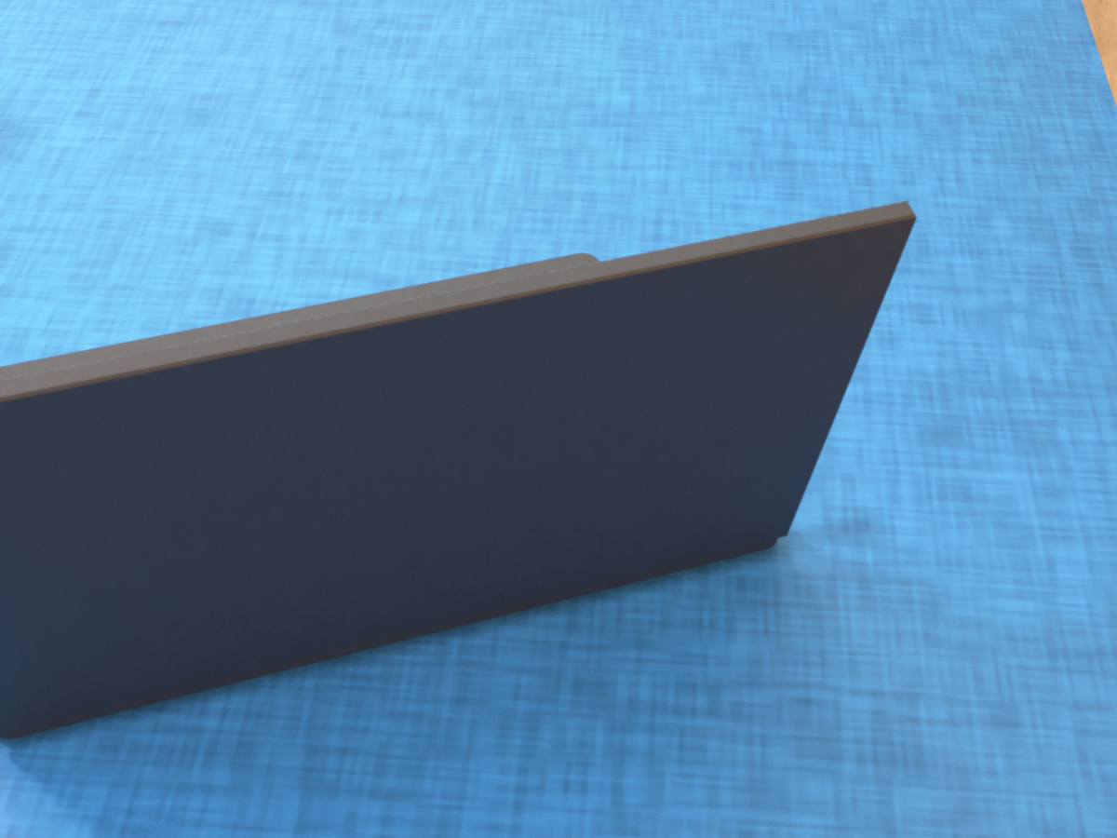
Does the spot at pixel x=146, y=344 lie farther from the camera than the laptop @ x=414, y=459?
yep
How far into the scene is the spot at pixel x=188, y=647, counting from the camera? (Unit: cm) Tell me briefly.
It's about 71.6 cm away.
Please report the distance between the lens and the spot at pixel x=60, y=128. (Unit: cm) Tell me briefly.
I'd say 109.1 cm.
